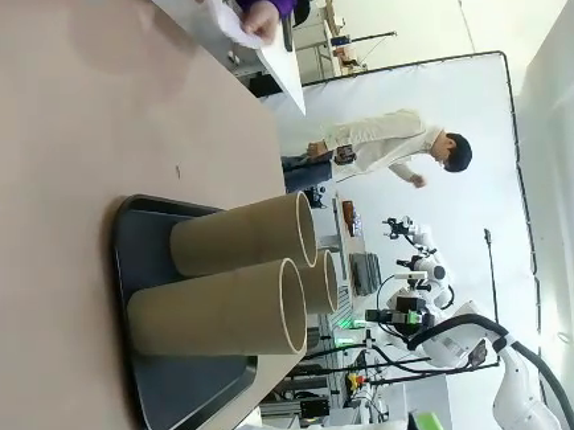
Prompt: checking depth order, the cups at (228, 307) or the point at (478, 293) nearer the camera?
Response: the cups at (228, 307)

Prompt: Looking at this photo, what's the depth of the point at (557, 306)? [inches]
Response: 142.4 inches

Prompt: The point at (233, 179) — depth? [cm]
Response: 84.2 centimeters

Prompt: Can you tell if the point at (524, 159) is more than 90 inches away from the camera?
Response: yes

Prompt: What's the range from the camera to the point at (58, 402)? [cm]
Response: 31.5 centimeters

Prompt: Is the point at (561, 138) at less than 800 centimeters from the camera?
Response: yes

